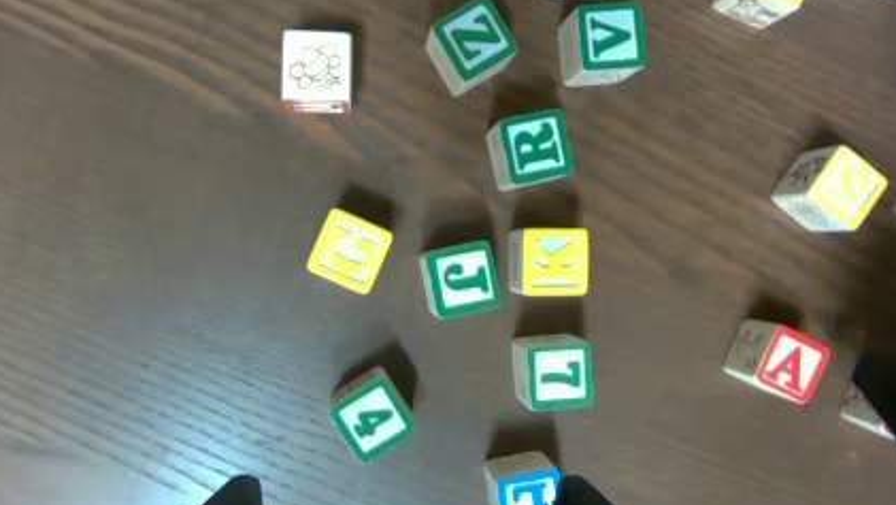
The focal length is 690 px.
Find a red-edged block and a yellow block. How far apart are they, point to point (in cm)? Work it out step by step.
Red-edged block: pixel (775, 356), depth: about 32.2 cm
Yellow block: pixel (345, 256), depth: about 30.6 cm
Difference in the image plane: about 20.5 cm
Depth difference = 32.2 - 30.6 = 1.6 cm
Straight-line distance = sqrt(difference in the image plane^2 + depth difference^2) = sqrt(20.5^2 + 1.6^2) = 20.6 cm
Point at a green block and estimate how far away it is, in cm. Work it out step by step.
Pixel: (460, 273)
Opposite edges: (426, 288), (497, 273)
Apparent size = sqrt((497 - 426)^2 + (288 - 273)^2) = 73 px
Physical size: about 3.2 cm
Depth = focal length * physical size / apparent size = 690 * 3.2 / 73 = 30.2 cm
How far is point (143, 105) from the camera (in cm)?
32.7
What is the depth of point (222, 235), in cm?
33.2
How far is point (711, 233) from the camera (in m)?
0.348
